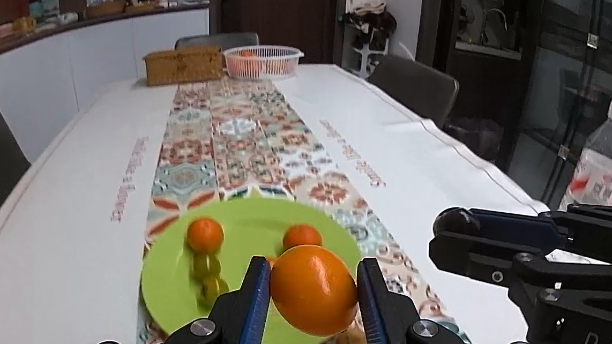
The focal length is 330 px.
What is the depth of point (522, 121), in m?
1.306
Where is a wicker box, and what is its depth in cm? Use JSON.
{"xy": [193, 64], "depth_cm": 94.0}
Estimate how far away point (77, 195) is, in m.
0.414
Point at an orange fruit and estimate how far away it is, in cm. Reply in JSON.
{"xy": [312, 286], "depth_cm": 10.5}
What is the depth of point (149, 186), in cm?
45.0
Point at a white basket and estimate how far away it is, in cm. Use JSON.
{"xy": [244, 61], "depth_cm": 97.8}
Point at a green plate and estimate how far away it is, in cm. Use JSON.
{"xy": [253, 224], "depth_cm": 37.6}
